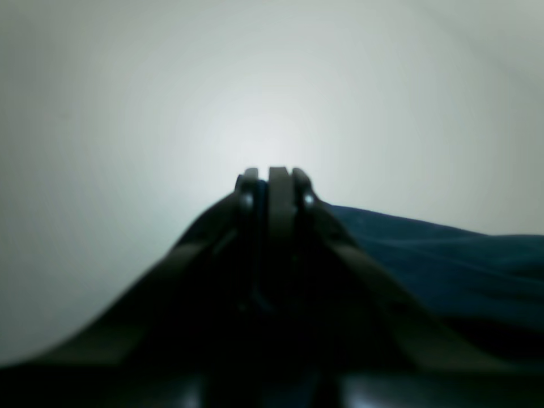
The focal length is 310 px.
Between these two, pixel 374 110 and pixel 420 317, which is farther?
pixel 374 110

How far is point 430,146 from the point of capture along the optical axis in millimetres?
230

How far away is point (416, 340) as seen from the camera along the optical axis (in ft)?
0.179

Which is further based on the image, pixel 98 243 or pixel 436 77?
pixel 436 77

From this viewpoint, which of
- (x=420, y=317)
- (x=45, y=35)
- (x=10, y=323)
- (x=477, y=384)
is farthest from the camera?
(x=45, y=35)

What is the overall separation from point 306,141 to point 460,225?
4.69 inches

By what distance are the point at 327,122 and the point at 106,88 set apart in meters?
0.160

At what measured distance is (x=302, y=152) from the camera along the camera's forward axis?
0.705 ft

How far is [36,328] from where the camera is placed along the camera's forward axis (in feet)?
0.526

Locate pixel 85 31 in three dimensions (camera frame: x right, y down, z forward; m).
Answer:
(-0.142, -0.132, 0.233)

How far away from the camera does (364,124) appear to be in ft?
0.751

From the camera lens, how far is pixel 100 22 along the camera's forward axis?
0.778 feet

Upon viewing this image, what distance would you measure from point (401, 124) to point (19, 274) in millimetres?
266

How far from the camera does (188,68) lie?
0.230 metres

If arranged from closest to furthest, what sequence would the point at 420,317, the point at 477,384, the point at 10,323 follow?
the point at 477,384, the point at 420,317, the point at 10,323

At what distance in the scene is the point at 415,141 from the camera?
0.230 metres

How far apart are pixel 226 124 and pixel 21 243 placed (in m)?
0.143

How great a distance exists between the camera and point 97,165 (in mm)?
196

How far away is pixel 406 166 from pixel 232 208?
16.7cm

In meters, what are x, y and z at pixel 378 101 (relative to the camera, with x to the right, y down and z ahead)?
(0.082, -0.079, 0.238)

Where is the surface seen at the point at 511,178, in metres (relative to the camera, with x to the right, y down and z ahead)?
(0.178, -0.019, 0.229)

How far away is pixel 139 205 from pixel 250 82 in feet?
0.396

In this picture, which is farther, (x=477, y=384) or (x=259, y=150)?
(x=259, y=150)
